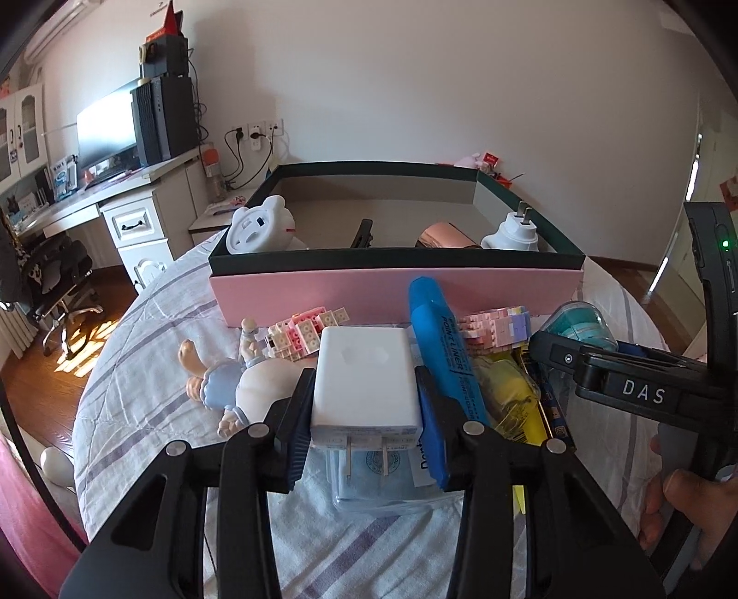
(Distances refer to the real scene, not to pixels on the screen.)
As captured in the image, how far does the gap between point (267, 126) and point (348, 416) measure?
53.81 inches

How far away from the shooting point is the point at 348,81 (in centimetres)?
97.2

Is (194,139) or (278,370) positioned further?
(194,139)

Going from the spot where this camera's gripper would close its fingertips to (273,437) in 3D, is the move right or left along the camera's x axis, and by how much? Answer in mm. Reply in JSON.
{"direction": "left", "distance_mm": 26}

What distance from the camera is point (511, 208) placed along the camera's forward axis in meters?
0.28

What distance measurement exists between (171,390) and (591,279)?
1.305ft

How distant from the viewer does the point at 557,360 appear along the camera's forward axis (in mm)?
123

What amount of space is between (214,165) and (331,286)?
1.26m

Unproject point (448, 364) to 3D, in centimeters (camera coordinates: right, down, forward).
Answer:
(3.7, 2.7, 11.8)

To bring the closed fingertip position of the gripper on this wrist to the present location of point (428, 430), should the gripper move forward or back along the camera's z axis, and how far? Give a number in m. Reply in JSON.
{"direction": "back", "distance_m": 0.047}

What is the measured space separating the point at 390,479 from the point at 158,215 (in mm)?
1053

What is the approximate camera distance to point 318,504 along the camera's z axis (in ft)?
0.34

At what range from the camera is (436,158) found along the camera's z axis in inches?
48.29

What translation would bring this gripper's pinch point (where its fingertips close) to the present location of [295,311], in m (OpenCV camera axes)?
(-0.044, -0.029, 0.055)

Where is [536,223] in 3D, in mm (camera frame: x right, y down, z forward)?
(170, -78, 233)

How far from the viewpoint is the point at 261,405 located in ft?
0.36

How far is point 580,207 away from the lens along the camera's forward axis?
4.516 feet

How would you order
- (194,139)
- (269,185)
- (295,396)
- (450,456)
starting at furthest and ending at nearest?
(194,139)
(269,185)
(295,396)
(450,456)

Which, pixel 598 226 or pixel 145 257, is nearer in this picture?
pixel 145 257

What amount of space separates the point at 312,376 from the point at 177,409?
100 millimetres

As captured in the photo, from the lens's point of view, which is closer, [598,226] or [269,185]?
[269,185]

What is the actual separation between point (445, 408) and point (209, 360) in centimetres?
14.9

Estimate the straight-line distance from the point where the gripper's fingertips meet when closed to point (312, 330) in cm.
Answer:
3.3

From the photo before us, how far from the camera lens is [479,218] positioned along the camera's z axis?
339 millimetres

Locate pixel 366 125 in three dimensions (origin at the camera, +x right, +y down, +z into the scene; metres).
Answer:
(0.021, -0.809, 1.115)

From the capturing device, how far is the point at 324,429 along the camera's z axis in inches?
3.43

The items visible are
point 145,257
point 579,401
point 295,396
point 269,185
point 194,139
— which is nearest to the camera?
point 295,396
